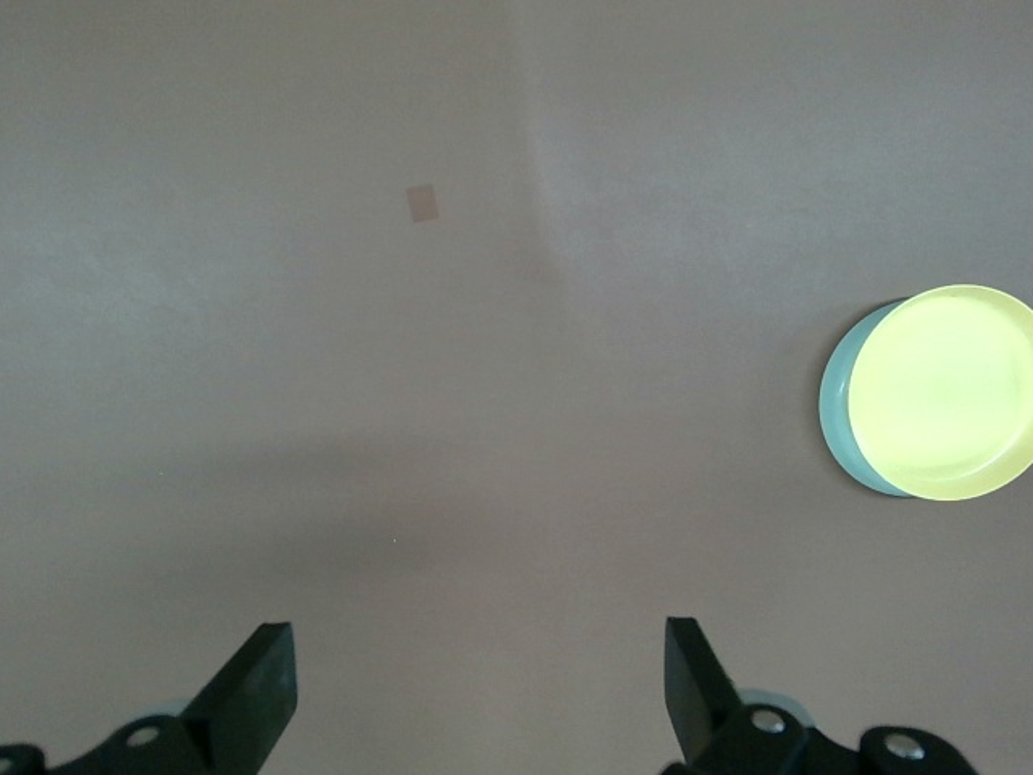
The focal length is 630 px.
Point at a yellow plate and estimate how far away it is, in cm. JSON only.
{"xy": [941, 380], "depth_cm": 53.9}
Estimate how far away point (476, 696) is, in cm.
59.4
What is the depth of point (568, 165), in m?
0.54
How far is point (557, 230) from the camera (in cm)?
54.4
